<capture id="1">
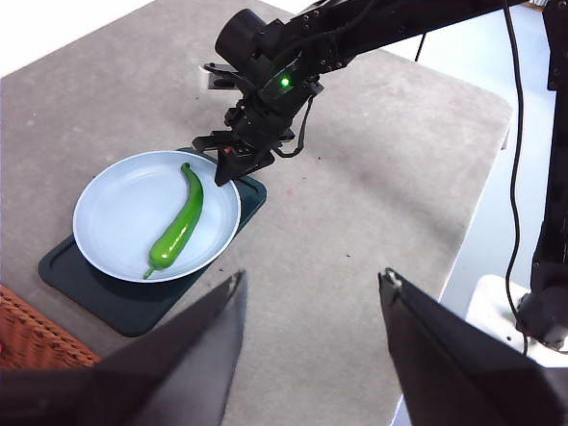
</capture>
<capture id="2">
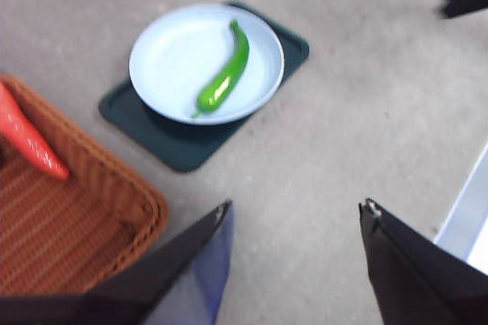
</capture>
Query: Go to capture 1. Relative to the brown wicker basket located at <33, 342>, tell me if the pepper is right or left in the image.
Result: Right
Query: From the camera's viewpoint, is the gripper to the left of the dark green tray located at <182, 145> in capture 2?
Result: No
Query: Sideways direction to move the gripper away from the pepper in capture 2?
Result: Right
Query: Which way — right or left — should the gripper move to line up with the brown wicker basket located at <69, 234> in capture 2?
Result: Left
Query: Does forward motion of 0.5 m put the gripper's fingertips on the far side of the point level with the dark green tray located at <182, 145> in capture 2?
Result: Yes
